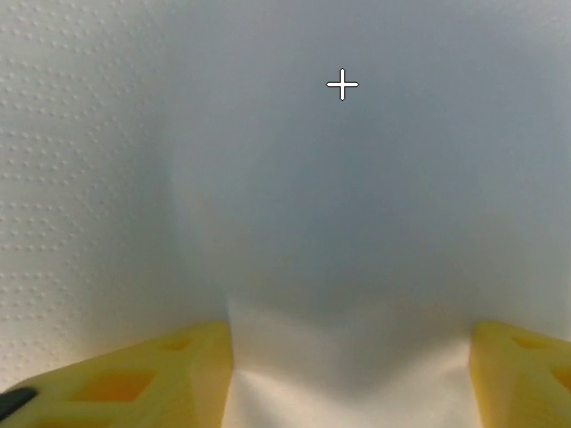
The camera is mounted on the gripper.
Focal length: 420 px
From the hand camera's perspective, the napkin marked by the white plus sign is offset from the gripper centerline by 54 mm up.
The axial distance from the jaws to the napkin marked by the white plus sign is 12 mm.
